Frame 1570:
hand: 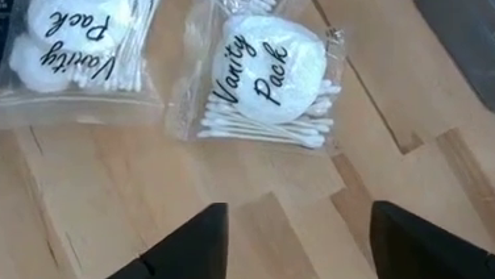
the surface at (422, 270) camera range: 8.4 cm
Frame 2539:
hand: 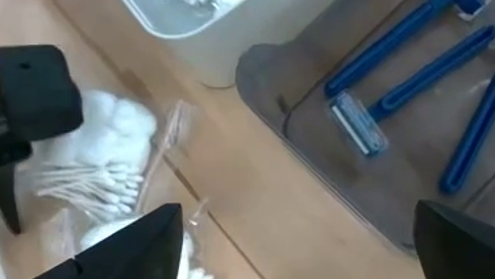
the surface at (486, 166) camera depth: 24.4 cm
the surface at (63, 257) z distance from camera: 28.4 cm
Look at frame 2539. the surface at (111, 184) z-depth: 28.2 cm
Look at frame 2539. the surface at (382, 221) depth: 24.8 cm
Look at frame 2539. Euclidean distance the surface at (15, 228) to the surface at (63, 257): 3.8 cm
